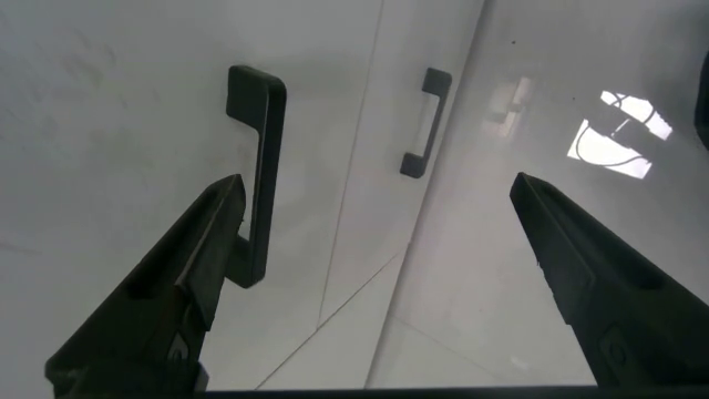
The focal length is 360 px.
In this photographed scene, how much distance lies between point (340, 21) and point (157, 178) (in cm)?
11.5

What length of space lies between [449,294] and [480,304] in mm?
53

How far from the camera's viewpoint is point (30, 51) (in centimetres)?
8.1

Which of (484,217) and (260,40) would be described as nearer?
(260,40)

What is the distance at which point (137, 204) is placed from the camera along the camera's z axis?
118 mm

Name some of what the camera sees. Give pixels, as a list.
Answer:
- handle [257, 177]

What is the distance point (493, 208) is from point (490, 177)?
1.86 inches

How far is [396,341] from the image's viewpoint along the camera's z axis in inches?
27.62

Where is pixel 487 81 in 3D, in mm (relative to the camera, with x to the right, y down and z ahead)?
(187, -170, 497)

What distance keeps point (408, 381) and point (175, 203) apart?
70.4cm

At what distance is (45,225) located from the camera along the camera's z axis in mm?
98

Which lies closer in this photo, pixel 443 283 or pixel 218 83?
pixel 218 83

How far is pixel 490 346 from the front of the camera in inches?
23.45

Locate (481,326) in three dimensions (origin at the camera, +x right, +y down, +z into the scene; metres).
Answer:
(0.213, 0.204, 0.595)

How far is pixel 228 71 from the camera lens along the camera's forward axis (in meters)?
0.128

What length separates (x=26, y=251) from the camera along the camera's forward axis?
0.096 m

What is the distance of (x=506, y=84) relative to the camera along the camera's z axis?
48.6 centimetres
